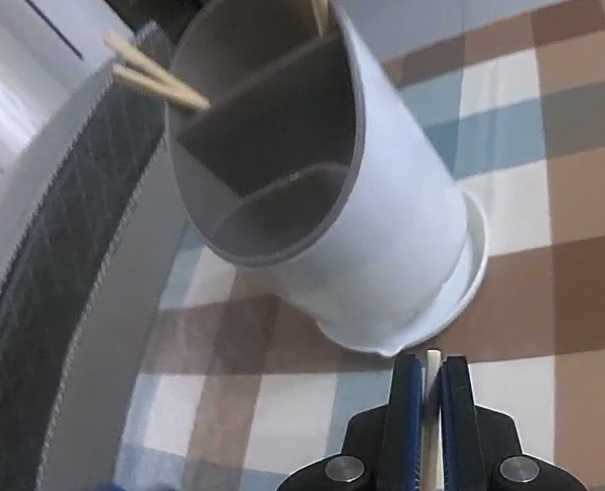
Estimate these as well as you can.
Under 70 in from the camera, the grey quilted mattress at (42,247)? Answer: Yes
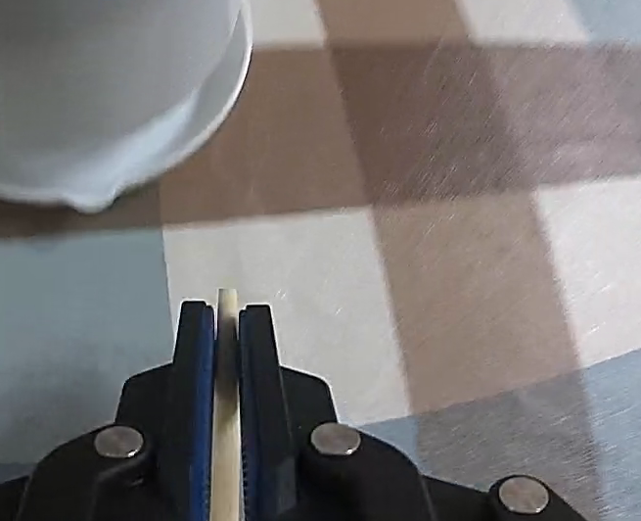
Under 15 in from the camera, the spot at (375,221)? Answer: Yes
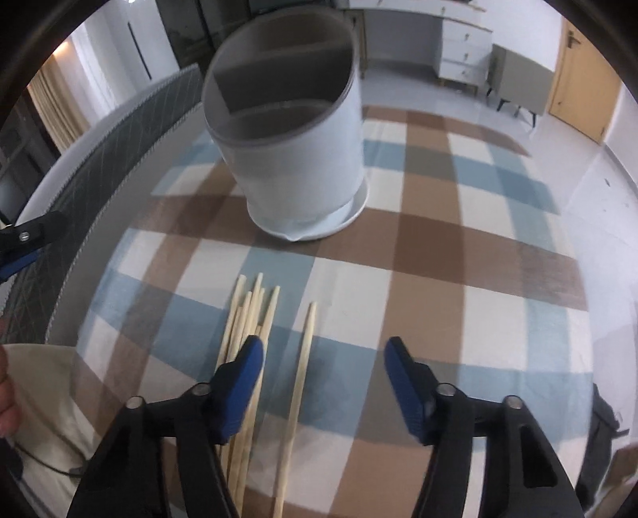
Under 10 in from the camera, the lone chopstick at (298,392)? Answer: Yes
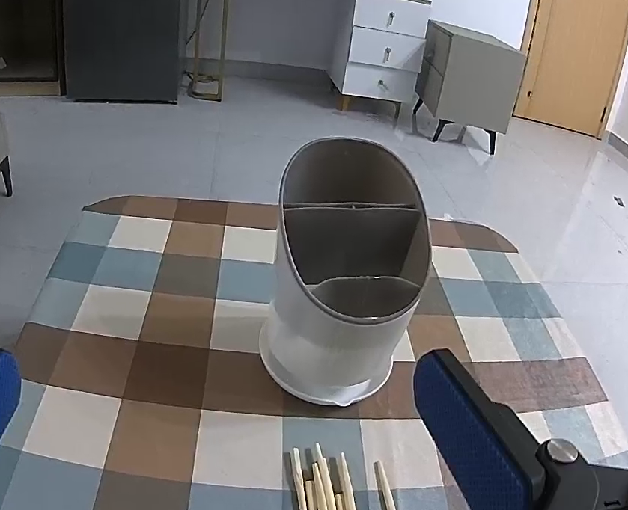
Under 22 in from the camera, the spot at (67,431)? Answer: Yes
